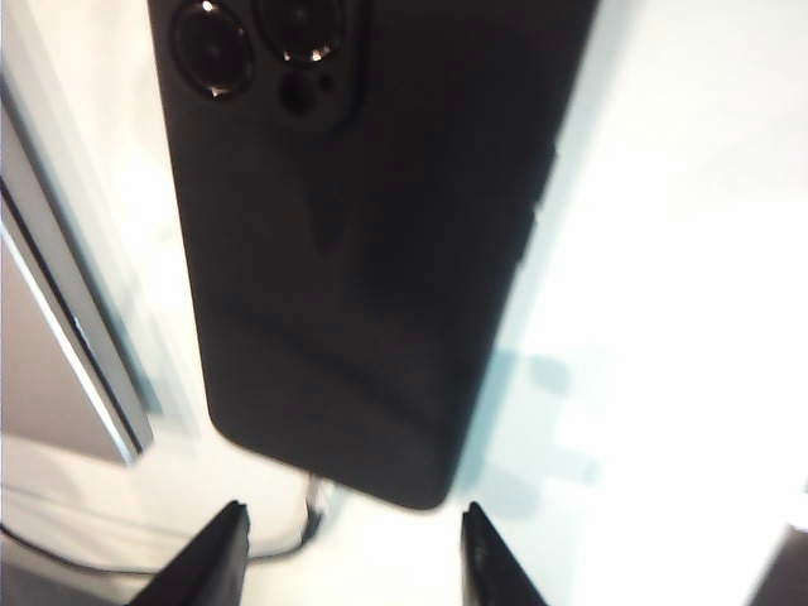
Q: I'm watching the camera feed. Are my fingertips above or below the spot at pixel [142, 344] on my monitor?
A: below
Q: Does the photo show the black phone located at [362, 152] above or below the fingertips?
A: above
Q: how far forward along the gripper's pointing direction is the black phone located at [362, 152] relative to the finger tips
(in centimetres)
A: 4.6 cm
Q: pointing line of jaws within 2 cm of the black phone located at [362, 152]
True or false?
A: false
